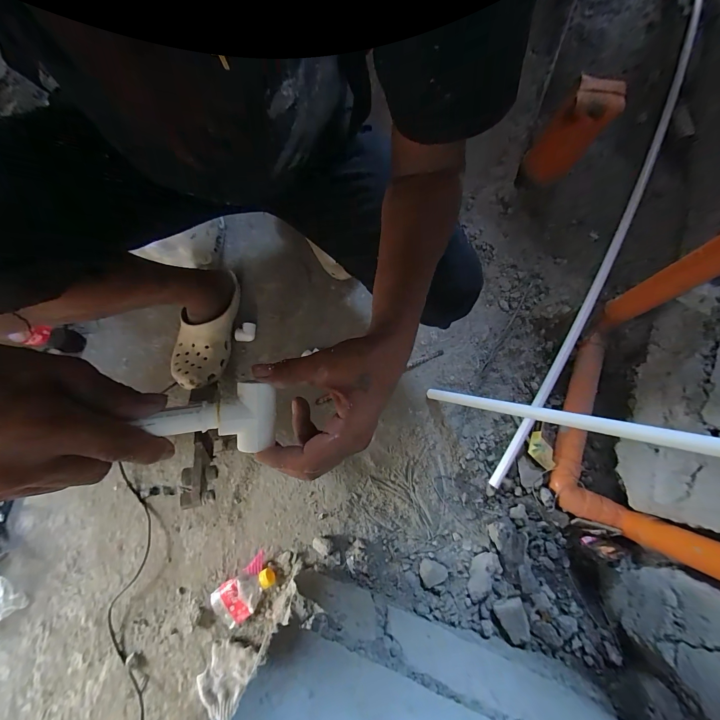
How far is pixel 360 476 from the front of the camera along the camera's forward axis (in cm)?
66.2

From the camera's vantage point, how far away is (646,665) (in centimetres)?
53.1

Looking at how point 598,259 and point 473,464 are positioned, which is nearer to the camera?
point 473,464

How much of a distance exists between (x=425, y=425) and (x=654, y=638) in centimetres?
50.0

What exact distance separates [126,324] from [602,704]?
3.918 ft

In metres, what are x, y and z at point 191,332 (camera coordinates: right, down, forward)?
(-0.356, -0.059, 0.668)

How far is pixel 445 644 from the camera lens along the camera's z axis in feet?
1.770

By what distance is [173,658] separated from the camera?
1.970ft

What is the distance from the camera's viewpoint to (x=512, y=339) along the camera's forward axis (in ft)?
2.465

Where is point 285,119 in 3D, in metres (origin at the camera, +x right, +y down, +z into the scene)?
(-0.064, -0.208, 0.272)

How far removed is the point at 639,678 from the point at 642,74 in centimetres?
164.0

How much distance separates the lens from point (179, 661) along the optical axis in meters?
0.599

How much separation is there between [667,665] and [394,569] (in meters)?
0.440

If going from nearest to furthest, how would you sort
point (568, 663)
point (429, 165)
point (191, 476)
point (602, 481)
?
point (429, 165) < point (191, 476) < point (568, 663) < point (602, 481)

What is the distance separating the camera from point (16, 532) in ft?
2.152

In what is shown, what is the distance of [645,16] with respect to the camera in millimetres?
1107

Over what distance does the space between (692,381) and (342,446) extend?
2.522 feet

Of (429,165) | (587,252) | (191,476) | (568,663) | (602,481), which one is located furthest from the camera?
(587,252)

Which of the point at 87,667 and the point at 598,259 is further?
the point at 598,259

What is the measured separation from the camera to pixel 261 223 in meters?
0.779

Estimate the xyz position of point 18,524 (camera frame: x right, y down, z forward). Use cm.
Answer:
(-71.6, 34.4, 66.0)

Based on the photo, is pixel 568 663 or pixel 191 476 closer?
pixel 191 476

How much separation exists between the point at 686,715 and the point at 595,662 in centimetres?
12.3
